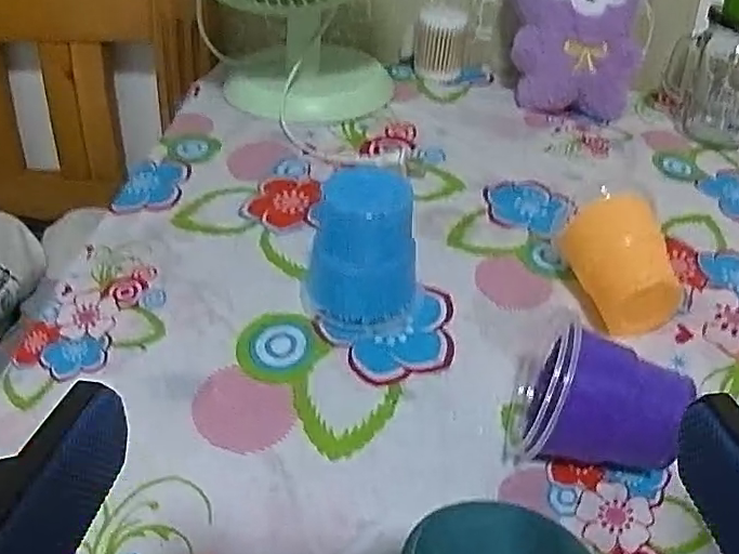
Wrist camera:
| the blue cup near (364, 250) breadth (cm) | 5.9 |
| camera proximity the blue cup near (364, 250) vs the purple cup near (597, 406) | purple cup |
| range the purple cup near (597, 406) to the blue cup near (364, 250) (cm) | 15.7 |
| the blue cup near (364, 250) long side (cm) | 9.6 |
